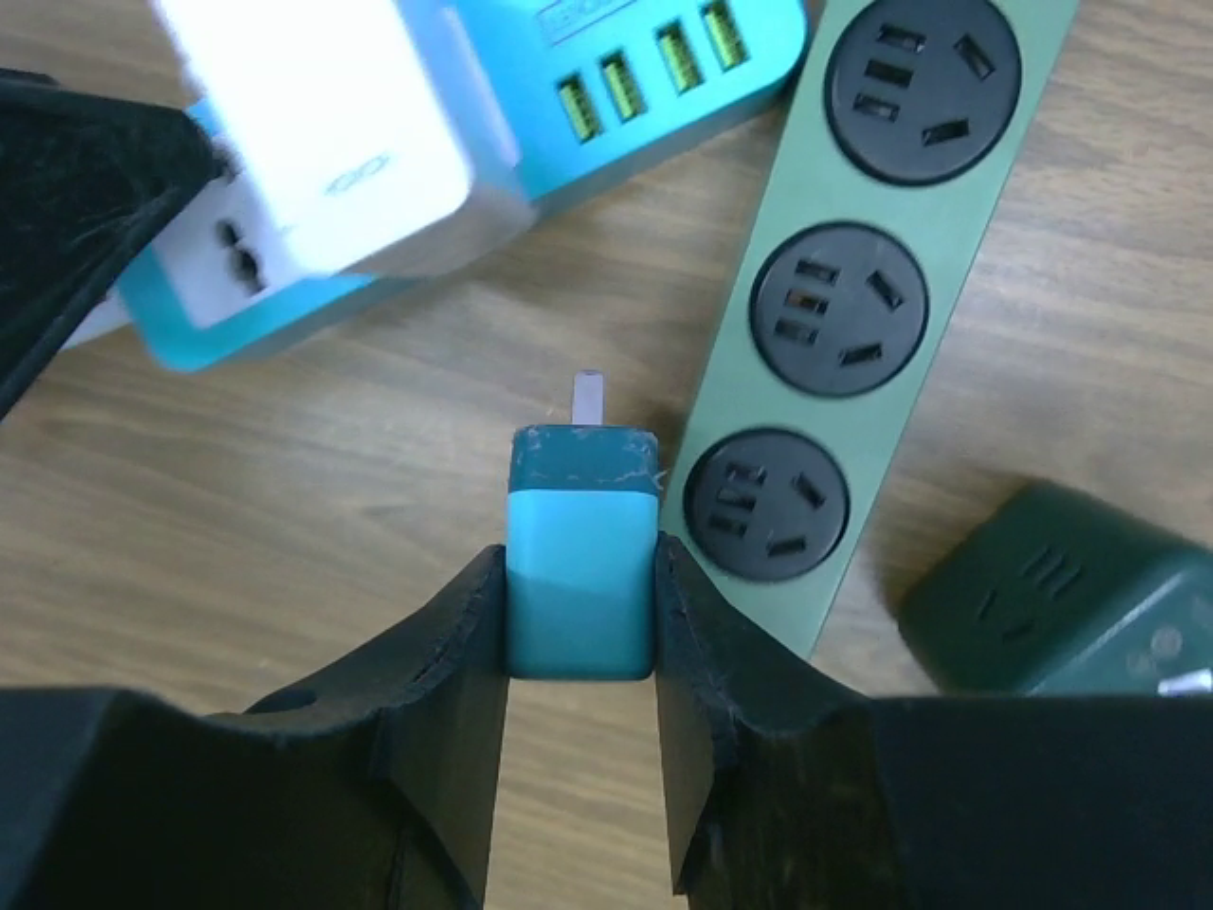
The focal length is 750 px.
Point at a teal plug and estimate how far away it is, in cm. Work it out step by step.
Location: (582, 564)
Edges: (507, 540), (655, 544)
Span in the image = √((655 − 507)² + (544 − 540)²) = 148 px
Actual span ≈ 2.6 cm
Depth = focal length × actual span / span in the image = 750 × 2.6 / 148 = 13.2 cm
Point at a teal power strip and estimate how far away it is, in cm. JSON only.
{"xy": [626, 86], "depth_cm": 15.0}
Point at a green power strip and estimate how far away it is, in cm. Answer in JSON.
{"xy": [863, 285], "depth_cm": 15.2}
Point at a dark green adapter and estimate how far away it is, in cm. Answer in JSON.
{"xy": [1064, 598], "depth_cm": 14.8}
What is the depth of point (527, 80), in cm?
14.8
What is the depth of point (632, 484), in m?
0.132
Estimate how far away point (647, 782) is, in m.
0.221
